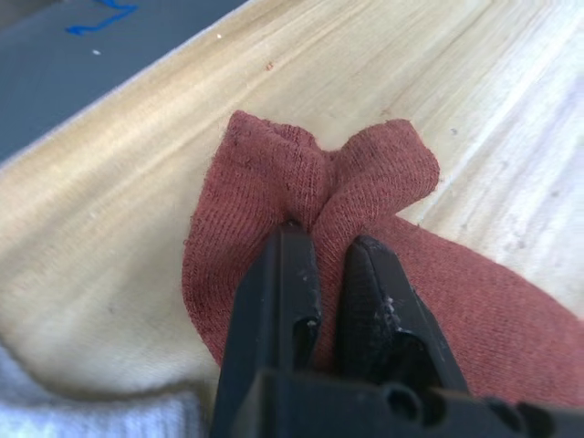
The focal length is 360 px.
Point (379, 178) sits 9.0cm from the camera.
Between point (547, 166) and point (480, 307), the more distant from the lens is point (547, 166).
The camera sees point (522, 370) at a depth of 9.3cm.
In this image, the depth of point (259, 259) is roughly 7.7cm.
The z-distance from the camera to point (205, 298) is 9.5cm.
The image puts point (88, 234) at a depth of 13.4cm.
